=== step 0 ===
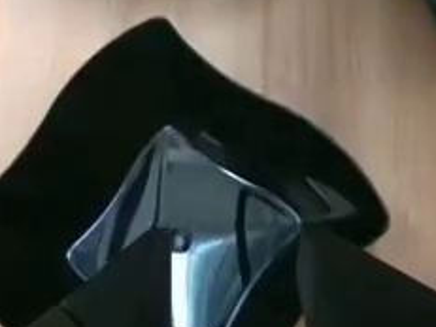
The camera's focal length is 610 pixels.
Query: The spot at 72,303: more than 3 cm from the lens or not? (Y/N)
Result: Y
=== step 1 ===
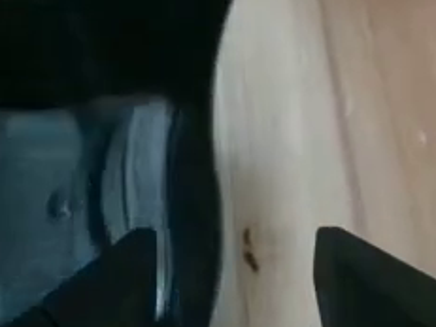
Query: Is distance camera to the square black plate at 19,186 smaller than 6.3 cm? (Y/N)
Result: N
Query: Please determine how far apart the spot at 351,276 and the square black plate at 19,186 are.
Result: 8.3 cm
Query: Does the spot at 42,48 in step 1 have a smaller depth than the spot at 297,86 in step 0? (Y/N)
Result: Y
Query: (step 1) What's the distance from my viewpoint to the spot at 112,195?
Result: 13.4 cm
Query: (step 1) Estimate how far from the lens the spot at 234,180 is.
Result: 14.4 cm
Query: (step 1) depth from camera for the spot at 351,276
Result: 8.9 cm
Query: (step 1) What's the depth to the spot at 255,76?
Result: 15.8 cm
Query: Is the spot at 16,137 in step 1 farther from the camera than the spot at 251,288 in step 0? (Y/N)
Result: N
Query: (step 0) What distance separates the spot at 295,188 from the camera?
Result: 17.4 cm
